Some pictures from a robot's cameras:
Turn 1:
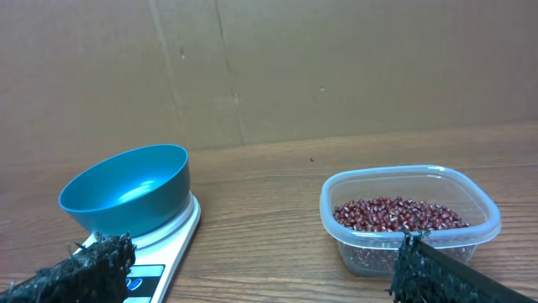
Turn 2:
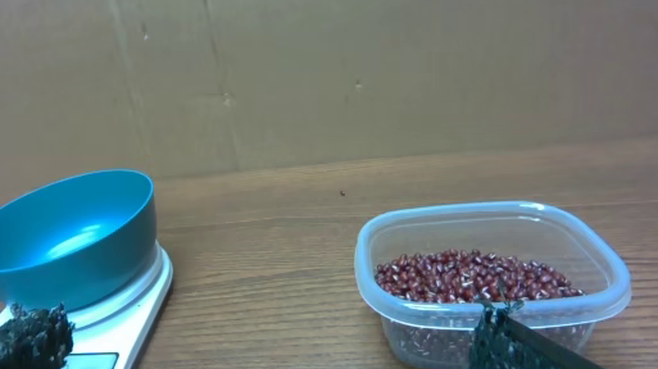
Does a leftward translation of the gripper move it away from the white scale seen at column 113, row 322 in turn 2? No
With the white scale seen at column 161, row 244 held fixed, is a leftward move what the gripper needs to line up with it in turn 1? Yes
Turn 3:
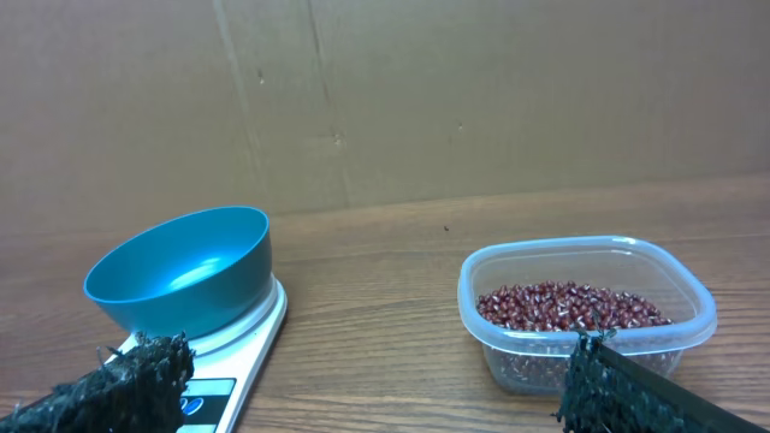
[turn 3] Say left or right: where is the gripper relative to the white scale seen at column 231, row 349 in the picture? Right
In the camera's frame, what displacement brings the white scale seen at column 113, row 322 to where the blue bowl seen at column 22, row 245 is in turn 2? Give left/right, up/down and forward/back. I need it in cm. Left by 11.4 centimetres, then up by 5.4 centimetres, then forward by 6.2 centimetres
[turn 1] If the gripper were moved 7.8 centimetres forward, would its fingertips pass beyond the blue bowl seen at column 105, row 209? No
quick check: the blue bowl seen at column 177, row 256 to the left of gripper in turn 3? Yes
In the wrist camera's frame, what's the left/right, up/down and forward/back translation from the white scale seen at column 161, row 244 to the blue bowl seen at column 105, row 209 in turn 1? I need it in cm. Left by 4.2 centimetres, then up by 5.6 centimetres, then back by 5.1 centimetres
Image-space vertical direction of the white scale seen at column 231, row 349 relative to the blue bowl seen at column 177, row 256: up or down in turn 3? Down
